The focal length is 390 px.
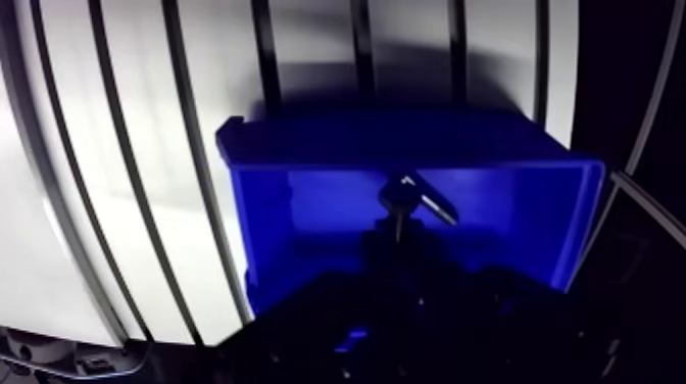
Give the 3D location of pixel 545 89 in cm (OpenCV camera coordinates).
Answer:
(12.5, -6.1, 19.4)

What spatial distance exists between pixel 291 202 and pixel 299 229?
1.9 cm

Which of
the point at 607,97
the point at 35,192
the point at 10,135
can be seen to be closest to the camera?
the point at 10,135

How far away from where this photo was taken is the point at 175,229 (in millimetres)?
249

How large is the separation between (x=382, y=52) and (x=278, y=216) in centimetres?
10.7

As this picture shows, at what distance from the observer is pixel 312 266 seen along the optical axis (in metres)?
0.23

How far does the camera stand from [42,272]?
26.5 cm

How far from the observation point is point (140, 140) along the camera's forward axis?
0.22 m

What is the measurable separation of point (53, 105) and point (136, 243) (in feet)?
0.38

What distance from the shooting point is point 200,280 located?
0.881 feet

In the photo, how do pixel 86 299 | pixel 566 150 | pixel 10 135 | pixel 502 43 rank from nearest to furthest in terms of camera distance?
pixel 566 150
pixel 502 43
pixel 10 135
pixel 86 299

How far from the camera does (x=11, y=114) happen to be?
199 mm

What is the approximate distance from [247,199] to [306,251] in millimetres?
60

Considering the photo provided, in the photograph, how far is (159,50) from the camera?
0.634ft

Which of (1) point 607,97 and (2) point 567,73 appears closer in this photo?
(2) point 567,73

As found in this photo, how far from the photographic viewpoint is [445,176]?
0.715 feet

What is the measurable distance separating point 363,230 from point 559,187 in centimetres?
11.8

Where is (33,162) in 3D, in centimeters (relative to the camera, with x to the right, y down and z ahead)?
(-20.8, -2.3, 21.8)

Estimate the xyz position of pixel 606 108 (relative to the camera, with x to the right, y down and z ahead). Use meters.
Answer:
(0.948, -0.297, 1.062)

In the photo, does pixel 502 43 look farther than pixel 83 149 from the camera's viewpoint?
No

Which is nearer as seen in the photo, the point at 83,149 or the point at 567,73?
the point at 567,73

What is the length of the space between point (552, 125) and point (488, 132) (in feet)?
0.24

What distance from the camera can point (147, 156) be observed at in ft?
0.73
